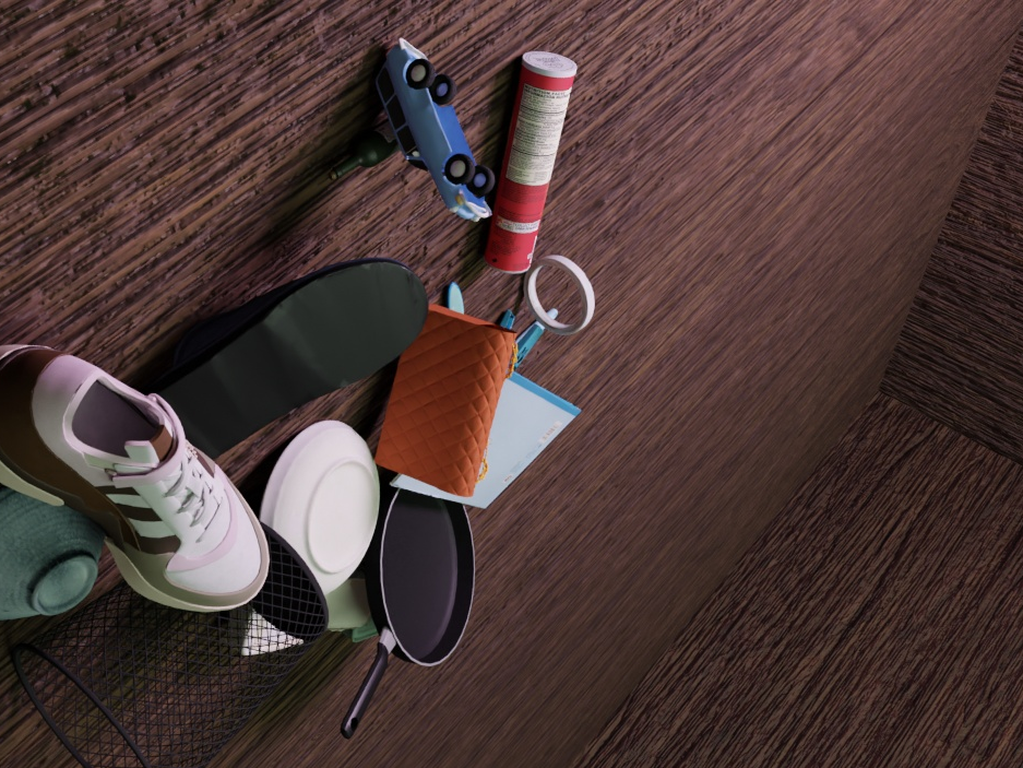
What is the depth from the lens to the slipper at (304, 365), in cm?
81.6
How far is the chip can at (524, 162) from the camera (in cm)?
99.4
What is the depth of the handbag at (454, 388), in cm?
102.2
